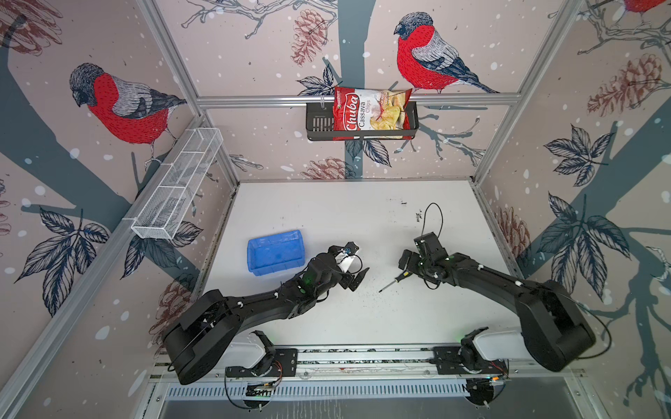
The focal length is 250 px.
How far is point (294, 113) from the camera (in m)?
1.02
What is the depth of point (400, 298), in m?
0.88
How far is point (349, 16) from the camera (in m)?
0.78
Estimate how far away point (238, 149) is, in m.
1.14
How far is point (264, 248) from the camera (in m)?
0.99
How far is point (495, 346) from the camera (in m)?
0.58
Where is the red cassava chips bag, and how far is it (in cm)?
(354, 109), 89.0 cm
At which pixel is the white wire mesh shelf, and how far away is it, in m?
(165, 210), 0.726 m
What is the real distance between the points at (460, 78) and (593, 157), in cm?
47.3
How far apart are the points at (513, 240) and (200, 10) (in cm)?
135.1
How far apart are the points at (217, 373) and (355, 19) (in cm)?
113.2
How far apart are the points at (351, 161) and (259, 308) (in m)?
0.82
